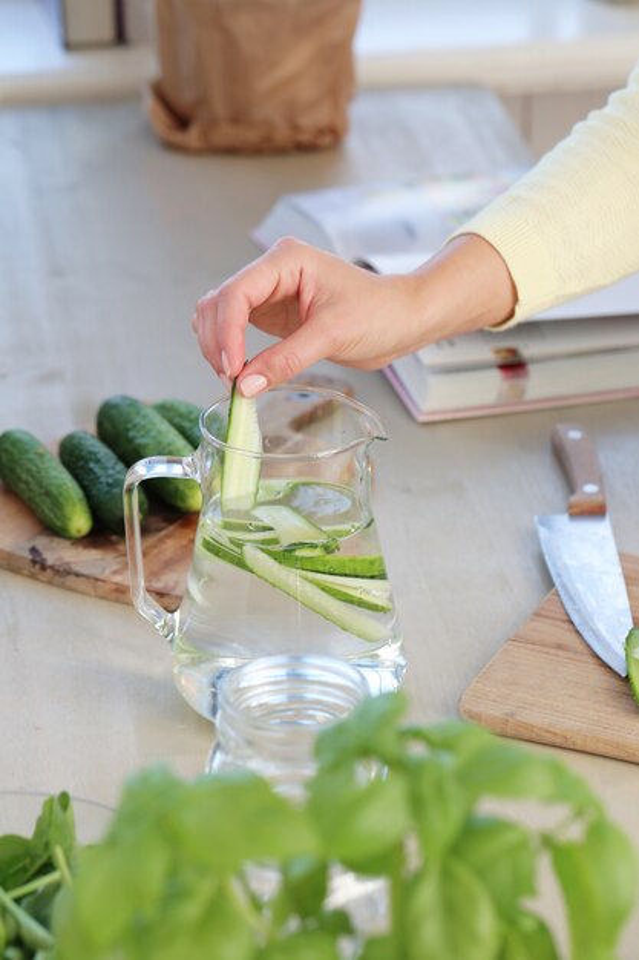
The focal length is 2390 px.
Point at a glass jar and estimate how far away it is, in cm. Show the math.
Location: (284, 753)
Opposite edges: (262, 658), (354, 950)
Span in the image = sqrt((354 - 262)^2 + (950 - 658)^2) = 306 px
Physical span ≈ 15.0 cm
Distance from the camera = focal length * physical span / span in the image = 2390 * 15.0 / 306 = 117.2 cm
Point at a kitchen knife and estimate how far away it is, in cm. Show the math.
Location: (587, 552)
Opposite edges: (563, 424), (621, 675)
Span in the image = sqrt((621 - 563)^2 + (675 - 424)^2) = 258 px
Physical span ≈ 16.7 cm
Distance from the camera = focal length * physical span / span in the image = 2390 * 16.7 / 258 = 154.7 cm
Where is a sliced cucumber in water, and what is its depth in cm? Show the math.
Location: (313, 597)
Opposite edges: (242, 552), (385, 638)
Span in the image = sqrt((385 - 242)^2 + (638 - 552)^2) = 167 px
Physical span ≈ 9.2 cm
Distance from the camera = focal length * physical span / span in the image = 2390 * 9.2 / 167 = 131.7 cm
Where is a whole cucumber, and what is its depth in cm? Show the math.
Location: (147, 442)
Opposite edges: (108, 399), (199, 508)
Span in the image = sqrt((199 - 108)^2 + (508 - 399)^2) = 142 px
Physical span ≈ 9.8 cm
Distance from the camera = focal length * physical span / span in the image = 2390 * 9.8 / 142 = 164.9 cm
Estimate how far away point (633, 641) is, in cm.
141.3
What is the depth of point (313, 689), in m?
1.238
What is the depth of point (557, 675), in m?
1.423
